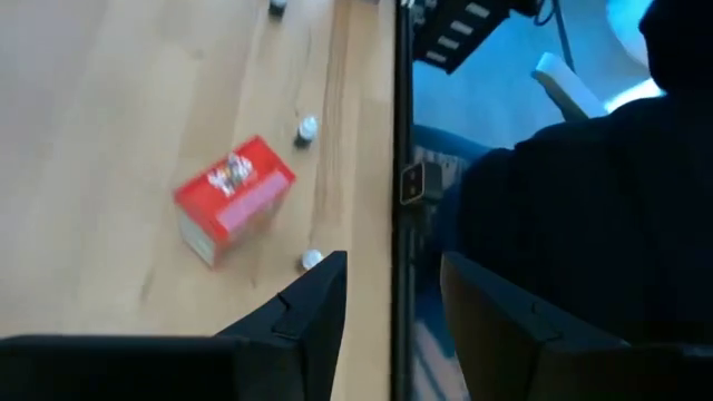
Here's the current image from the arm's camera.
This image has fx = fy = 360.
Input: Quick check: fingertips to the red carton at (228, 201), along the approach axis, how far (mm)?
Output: 123 millimeters
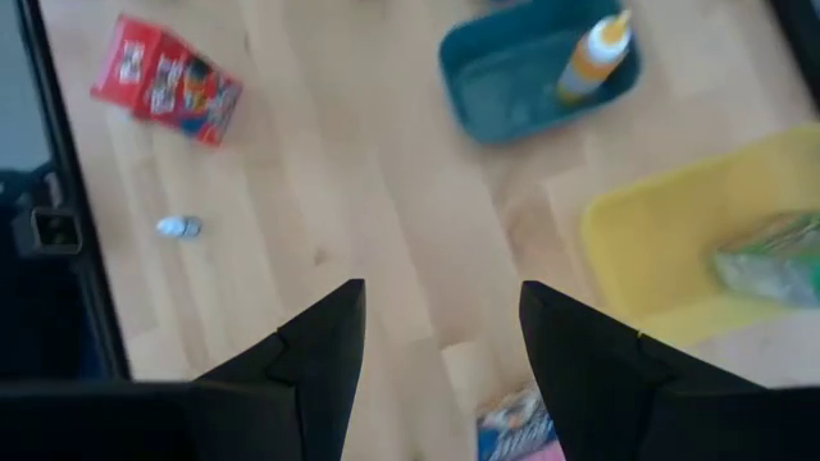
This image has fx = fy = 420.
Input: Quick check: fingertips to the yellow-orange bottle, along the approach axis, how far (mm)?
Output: 229 millimeters
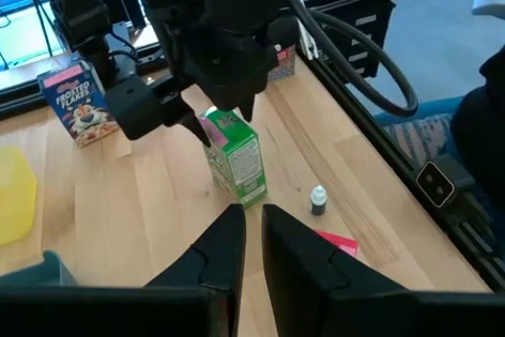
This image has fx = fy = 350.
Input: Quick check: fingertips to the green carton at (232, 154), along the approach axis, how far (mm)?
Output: 240 millimeters
